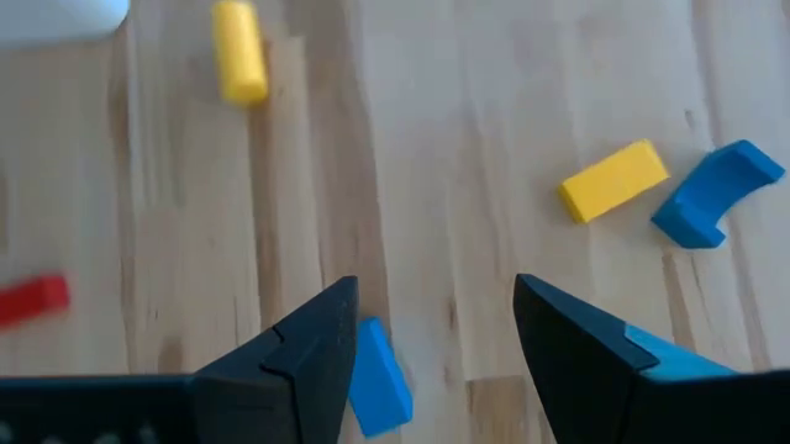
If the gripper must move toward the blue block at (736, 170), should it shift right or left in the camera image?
Right
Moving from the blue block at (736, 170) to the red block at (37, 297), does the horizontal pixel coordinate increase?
No
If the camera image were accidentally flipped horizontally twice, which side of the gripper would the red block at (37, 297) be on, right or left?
Left
